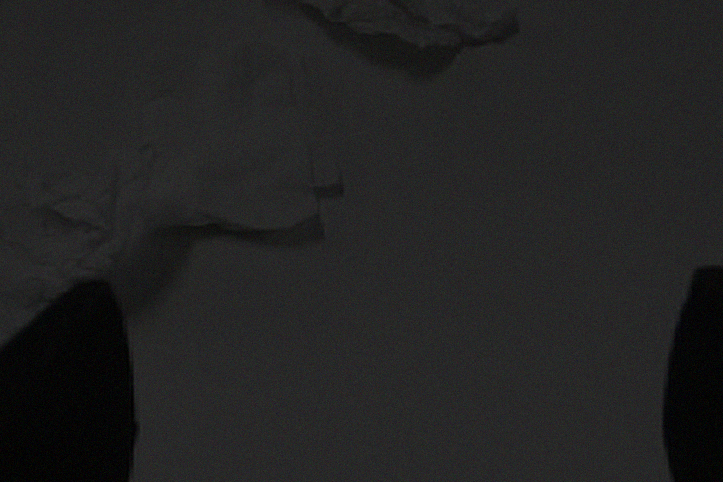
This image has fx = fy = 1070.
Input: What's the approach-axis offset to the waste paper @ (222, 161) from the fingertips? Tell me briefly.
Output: About 24.4 cm along the axis.
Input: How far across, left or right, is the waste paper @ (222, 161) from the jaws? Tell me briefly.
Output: Estimate: 6.1 cm left.
